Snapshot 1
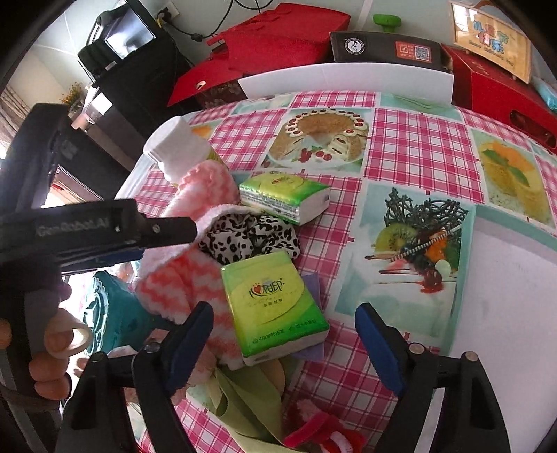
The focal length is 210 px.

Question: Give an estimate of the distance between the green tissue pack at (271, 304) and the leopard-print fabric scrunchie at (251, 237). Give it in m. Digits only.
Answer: 0.062

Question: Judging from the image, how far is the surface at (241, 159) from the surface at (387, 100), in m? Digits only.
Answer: 0.213

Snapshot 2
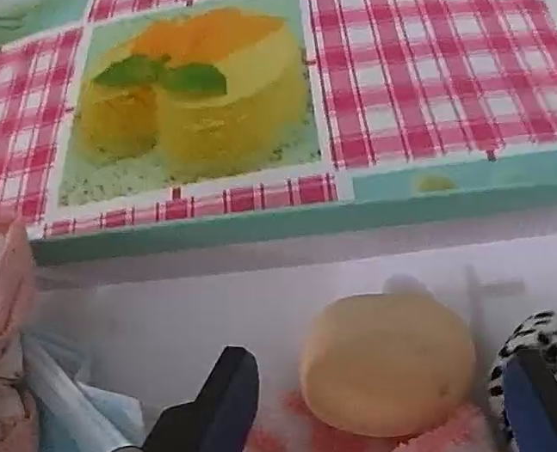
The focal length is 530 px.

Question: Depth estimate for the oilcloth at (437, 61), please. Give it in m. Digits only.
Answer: 0.220

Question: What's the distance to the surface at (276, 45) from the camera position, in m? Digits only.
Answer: 0.237

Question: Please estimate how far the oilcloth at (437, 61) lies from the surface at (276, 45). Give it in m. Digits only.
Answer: 0.075

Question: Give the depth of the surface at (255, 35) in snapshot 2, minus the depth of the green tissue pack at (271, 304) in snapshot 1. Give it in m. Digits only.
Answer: 0.131

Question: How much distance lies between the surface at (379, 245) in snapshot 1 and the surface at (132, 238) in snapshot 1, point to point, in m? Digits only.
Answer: 0.156

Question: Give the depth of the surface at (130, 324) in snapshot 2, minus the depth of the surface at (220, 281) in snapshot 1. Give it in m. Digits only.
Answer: 0.033

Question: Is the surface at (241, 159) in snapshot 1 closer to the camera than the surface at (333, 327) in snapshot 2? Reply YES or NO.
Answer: NO

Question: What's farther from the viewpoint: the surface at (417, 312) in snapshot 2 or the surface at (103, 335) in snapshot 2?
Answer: surface at (103, 335) in snapshot 2

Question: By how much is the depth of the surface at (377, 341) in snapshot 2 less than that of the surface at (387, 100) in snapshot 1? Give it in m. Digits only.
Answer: 0.070

